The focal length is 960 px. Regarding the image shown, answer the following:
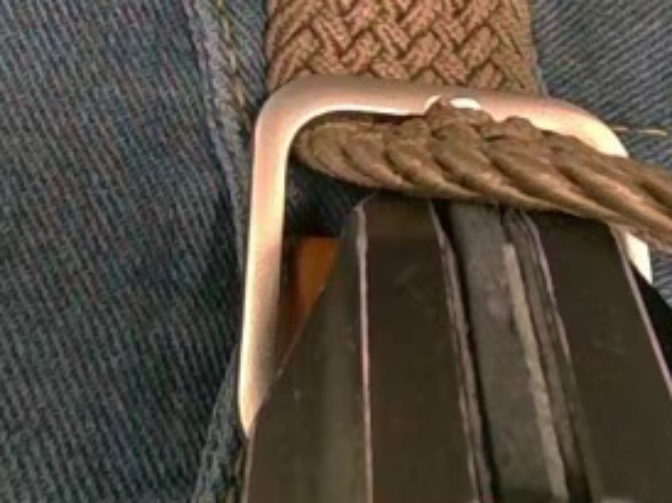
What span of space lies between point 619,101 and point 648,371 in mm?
53

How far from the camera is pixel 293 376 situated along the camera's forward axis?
0.217 ft

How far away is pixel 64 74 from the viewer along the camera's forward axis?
3.94 inches

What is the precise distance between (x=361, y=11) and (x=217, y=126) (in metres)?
0.019

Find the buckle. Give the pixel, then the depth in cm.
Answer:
[278, 258], 8.8 cm

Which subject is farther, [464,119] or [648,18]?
[648,18]

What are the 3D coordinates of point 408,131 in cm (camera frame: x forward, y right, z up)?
(9.0, 0.7, 1.1)

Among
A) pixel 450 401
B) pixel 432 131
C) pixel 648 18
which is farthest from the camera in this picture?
pixel 648 18

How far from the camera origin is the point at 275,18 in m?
0.100

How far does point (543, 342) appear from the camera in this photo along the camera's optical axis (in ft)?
0.217

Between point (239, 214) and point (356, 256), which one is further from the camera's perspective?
point (239, 214)

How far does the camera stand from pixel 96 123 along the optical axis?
9.9 cm

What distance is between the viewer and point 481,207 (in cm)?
8.3

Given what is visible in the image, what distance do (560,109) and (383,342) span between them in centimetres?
3.9

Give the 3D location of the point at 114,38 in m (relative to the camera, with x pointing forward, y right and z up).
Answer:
(0.101, -0.023, 0.023)

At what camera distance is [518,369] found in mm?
64

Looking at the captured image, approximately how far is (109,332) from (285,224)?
0.067 feet

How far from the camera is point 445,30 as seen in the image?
9.9cm
